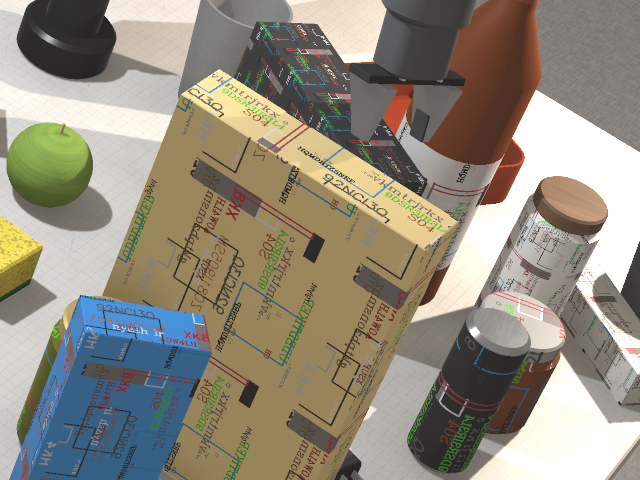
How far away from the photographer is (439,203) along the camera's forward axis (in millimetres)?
2069

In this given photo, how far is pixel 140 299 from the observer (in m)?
1.813

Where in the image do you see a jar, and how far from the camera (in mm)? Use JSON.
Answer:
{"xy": [549, 243], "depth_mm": 2069}

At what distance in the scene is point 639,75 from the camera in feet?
13.194

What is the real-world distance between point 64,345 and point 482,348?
0.353m

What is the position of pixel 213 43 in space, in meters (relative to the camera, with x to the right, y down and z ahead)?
(-0.093, -0.171, 2.202)

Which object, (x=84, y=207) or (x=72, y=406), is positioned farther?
(x=84, y=207)

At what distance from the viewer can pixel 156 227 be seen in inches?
70.10

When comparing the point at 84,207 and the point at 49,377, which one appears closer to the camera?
the point at 49,377

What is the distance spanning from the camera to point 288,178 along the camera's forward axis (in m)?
1.711

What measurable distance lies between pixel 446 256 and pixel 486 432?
16.6 cm

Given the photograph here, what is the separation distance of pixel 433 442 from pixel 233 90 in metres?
0.363

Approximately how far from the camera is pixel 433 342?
210.9 cm

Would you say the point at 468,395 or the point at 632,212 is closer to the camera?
the point at 468,395

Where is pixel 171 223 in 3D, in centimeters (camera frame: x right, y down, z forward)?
(-10.4, -1.2, 177.3)

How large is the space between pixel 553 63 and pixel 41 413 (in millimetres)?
2320

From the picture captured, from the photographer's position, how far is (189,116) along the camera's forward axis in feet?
5.676

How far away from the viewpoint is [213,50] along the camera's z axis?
2206mm

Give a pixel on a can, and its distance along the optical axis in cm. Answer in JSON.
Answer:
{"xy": [468, 390], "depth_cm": 192.4}
